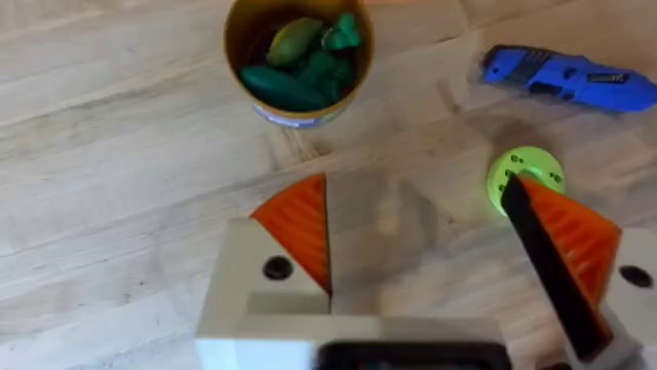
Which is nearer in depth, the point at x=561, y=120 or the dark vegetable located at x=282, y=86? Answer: dark vegetable located at x=282, y=86
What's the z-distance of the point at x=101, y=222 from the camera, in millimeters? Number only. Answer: 422
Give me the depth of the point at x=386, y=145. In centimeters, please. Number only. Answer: 45
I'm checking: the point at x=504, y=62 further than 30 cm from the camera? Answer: Yep.
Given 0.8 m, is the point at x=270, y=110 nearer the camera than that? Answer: Yep.
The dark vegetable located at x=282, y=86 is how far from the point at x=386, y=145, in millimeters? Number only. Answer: 152
